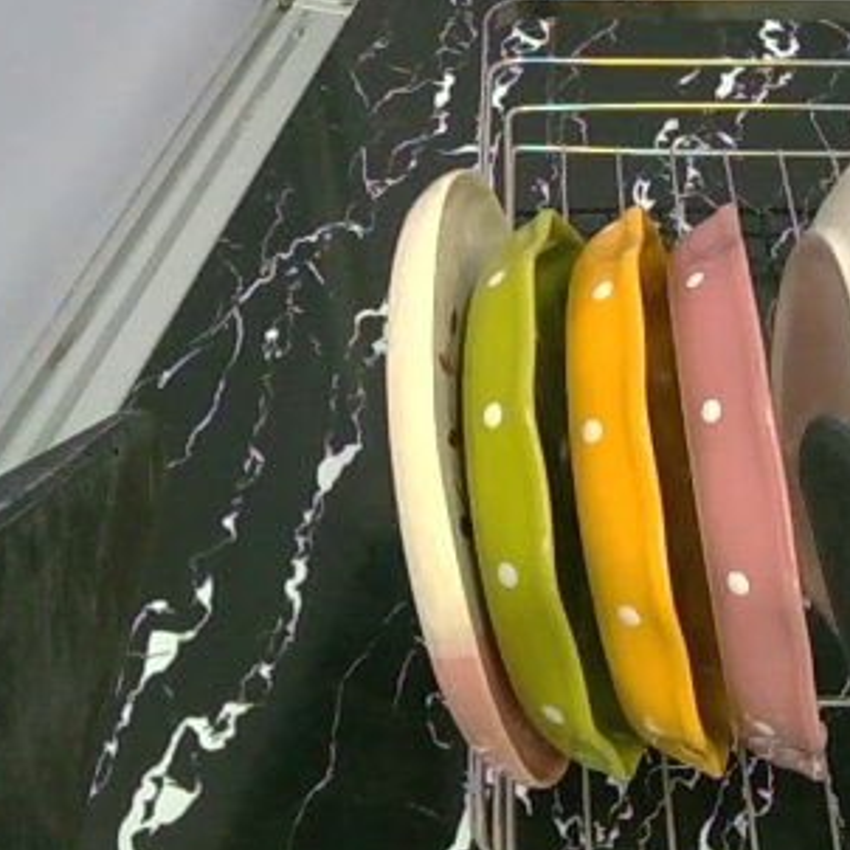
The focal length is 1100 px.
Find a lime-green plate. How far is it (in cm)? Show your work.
Location: (516, 426)
Edges: (510, 242), (571, 759)
Size in the image = sqrt((571 - 510)^2 + (759 - 242)^2) = 521 px
Actual size: about 15.8 cm
Depth = focal length * actual size / size in the image = 1100 * 15.8 / 521 = 33.4 cm
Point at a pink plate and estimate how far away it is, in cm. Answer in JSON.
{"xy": [736, 454], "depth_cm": 30.4}
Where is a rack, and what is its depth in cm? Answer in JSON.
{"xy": [679, 108], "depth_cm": 65.9}
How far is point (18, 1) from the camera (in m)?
0.53
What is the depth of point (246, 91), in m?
0.70
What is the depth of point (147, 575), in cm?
47.8
